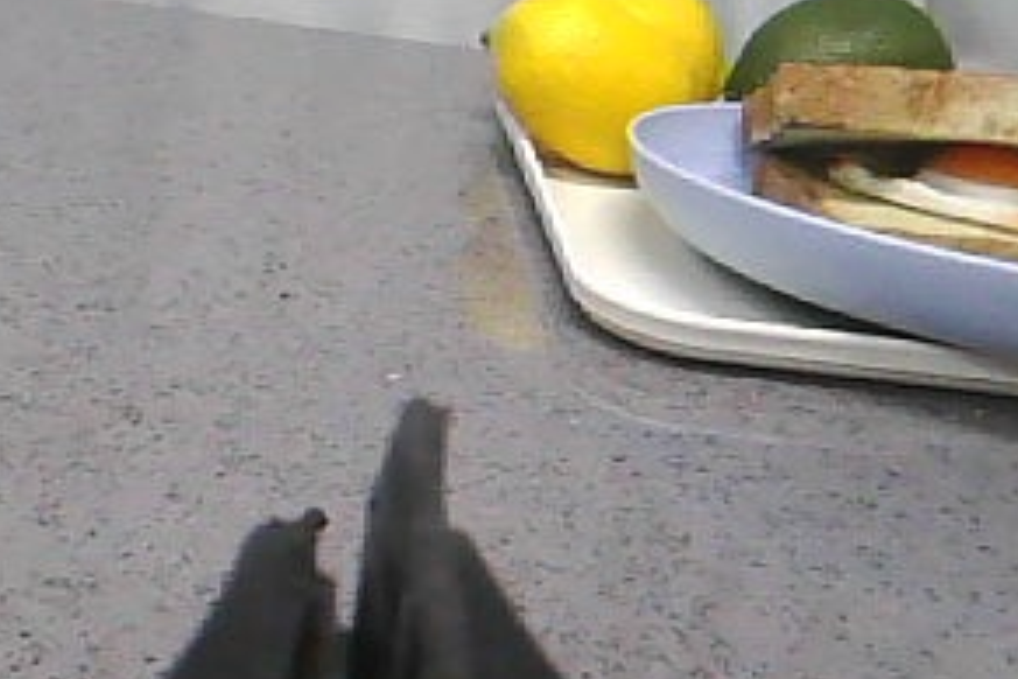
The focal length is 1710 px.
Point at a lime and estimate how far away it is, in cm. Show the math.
Position in the image: (851, 22)
Edge pixels: (744, 49), (931, 24)
Size in the image = sqrt((931 - 744)**2 + (49 - 24)**2) = 189 px
Actual size ~ 6.9 cm
Distance from the camera = focal length * actual size / size in the image = 1710 * 6.9 / 189 = 62.4 cm
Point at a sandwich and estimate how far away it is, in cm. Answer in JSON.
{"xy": [984, 162], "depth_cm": 49.4}
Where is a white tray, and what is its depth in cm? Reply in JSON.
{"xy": [603, 222], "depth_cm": 55.7}
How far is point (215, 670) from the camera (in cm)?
9.9
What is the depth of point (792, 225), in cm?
43.8
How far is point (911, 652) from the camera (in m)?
0.33
